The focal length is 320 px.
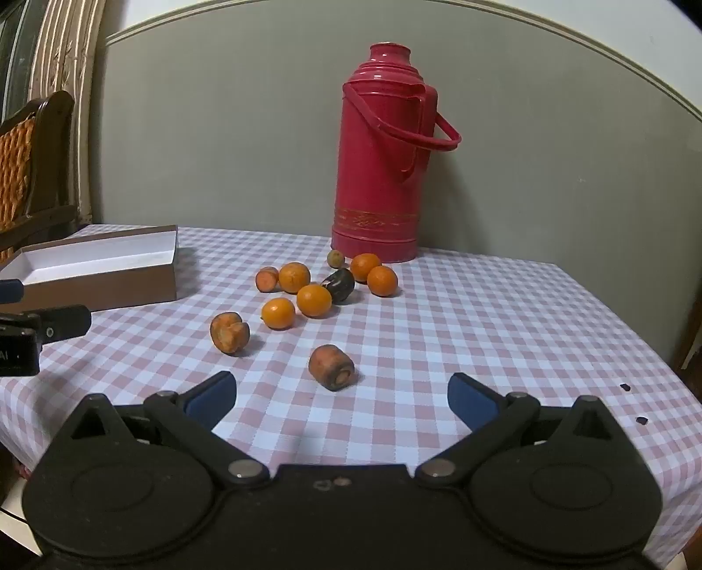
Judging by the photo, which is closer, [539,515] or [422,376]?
[539,515]

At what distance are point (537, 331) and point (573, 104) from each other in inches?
20.94

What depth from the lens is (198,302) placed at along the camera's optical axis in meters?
0.353

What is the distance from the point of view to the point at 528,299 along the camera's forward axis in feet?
1.389

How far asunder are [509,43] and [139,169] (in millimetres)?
892

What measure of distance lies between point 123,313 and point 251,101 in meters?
0.503

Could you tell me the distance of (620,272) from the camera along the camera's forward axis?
588 mm

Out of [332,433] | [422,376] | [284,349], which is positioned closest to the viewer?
[332,433]

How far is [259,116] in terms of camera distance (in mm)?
584

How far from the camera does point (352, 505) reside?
4.7cm

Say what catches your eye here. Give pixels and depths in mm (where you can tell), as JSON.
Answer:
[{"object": "brown box", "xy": [101, 272]}, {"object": "tall red thermos flask", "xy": [377, 175], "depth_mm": 463}, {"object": "checked tablecloth", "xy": [482, 316], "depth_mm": 368}, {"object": "dark fruit", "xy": [341, 284], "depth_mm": 364}]

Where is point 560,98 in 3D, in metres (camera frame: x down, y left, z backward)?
(-0.414, -0.453, -0.471)

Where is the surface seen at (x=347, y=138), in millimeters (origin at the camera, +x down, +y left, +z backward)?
(-248, -7, -469)

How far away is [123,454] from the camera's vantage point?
0.051 m

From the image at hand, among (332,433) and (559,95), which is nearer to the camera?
(332,433)

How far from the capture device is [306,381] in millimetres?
248

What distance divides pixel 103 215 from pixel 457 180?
2.991 feet

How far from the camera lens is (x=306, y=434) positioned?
0.648 feet
